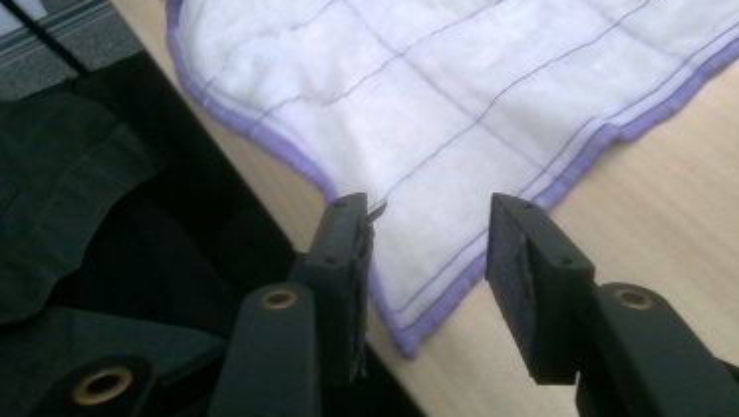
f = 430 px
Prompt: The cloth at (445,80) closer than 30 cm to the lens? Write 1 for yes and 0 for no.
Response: 1

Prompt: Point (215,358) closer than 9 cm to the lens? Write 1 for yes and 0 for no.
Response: 1

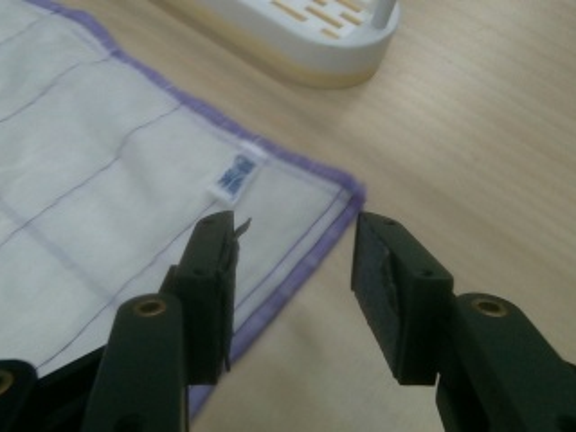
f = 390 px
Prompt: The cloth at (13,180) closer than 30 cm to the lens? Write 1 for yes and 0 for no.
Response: 1

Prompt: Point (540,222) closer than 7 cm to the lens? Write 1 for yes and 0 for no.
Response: 0

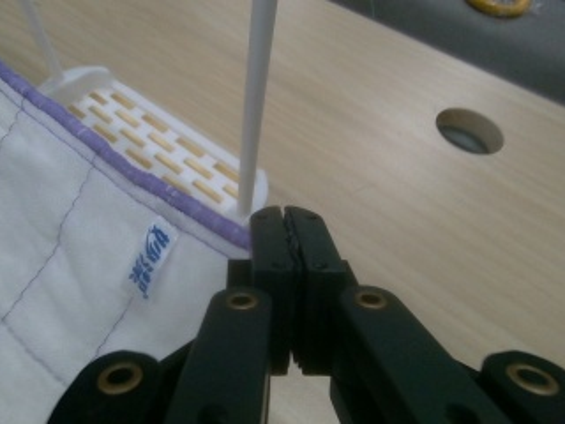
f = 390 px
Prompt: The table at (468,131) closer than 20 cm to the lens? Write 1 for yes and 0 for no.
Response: 0

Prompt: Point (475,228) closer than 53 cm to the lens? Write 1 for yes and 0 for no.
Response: 1

